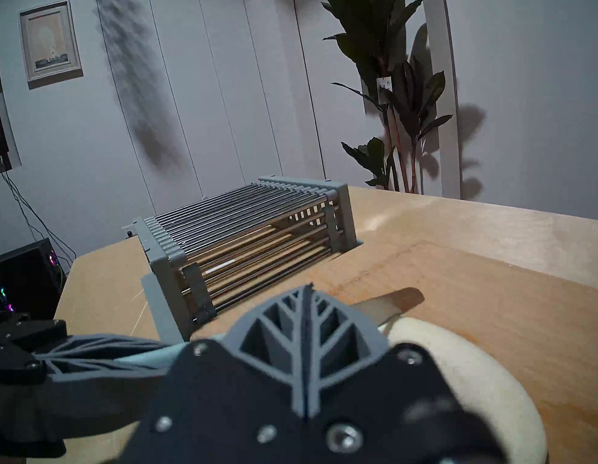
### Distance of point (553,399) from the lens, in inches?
5.1 in.

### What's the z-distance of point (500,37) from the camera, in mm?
1118 mm.

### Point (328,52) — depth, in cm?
203.6 cm.

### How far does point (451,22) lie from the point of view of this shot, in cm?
127.5 cm.

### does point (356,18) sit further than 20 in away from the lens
Yes.

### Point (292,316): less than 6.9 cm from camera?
No.

